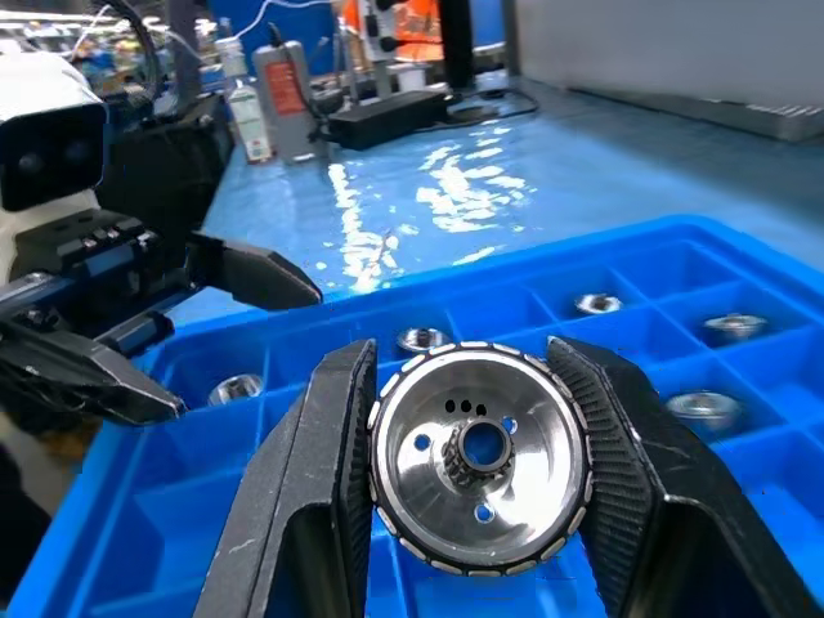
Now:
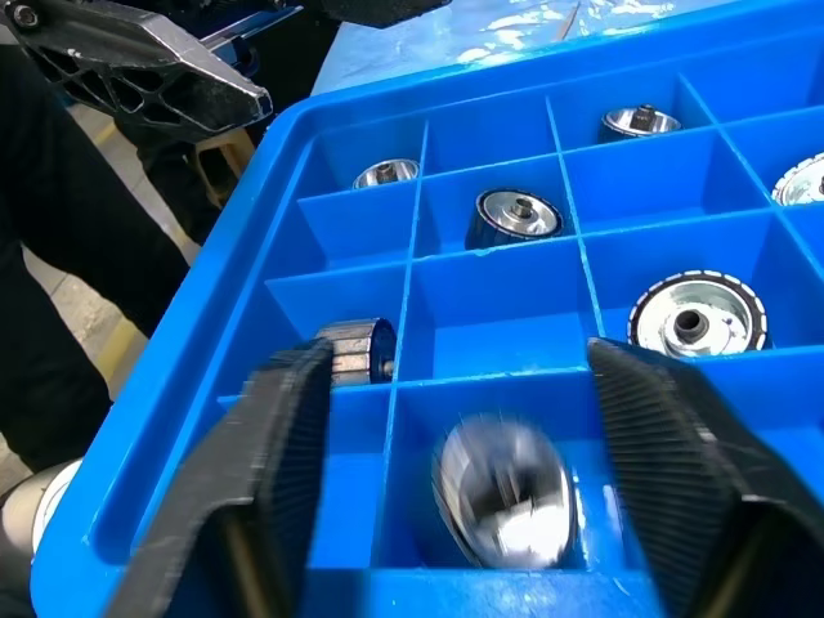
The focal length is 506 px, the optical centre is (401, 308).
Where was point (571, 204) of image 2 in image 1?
hidden
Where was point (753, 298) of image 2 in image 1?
hidden
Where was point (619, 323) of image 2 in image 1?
hidden
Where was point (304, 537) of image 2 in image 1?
on the gripper
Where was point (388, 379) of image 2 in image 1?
hidden
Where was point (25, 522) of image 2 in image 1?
out of view
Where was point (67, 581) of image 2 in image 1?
out of view
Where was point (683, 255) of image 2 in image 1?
hidden
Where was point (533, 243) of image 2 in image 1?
hidden
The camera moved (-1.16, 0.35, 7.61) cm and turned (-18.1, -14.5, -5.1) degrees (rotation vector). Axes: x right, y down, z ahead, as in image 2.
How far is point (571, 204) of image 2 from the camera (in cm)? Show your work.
Match in image 1: hidden, so can't triangulate
Depth ≈ 17.4 cm
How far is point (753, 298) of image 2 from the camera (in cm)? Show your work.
Match in image 1: hidden, so can't triangulate
Depth ≈ 14.6 cm
